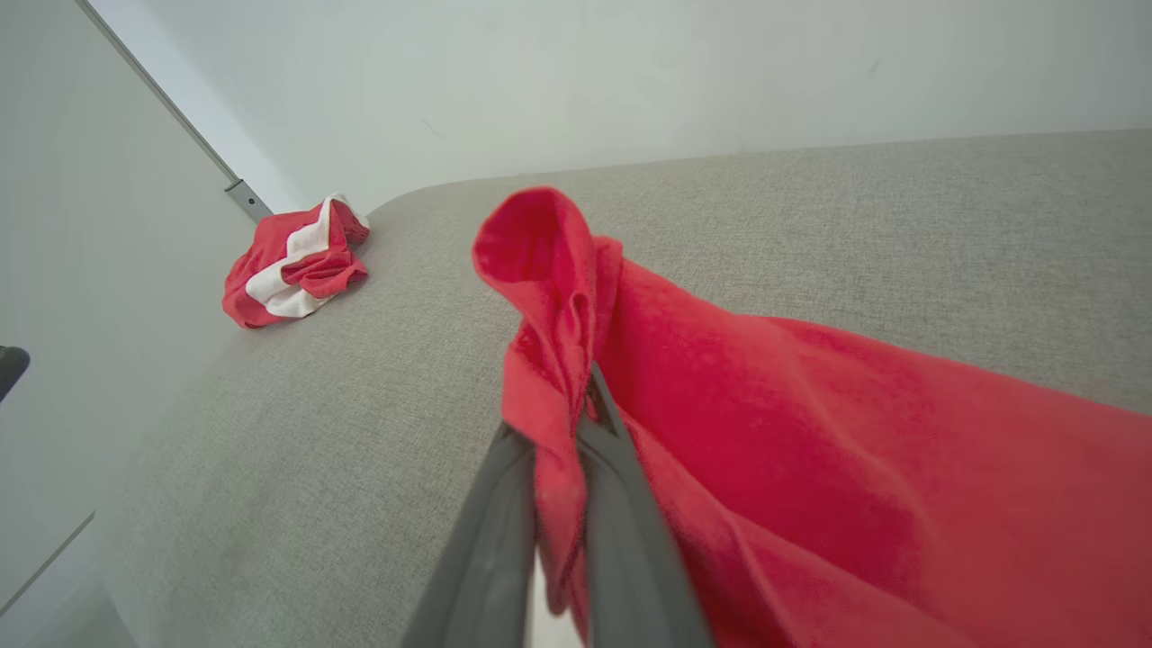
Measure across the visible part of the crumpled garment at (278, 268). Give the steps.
Physical size ≈ 14.8 cm
Endpoints: (224, 287), (365, 240)
Size in pixels = √((365 - 224)² + (287 - 240)²) = 149 px
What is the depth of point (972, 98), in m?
0.364
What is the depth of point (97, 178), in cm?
75.2
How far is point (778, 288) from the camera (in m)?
0.216
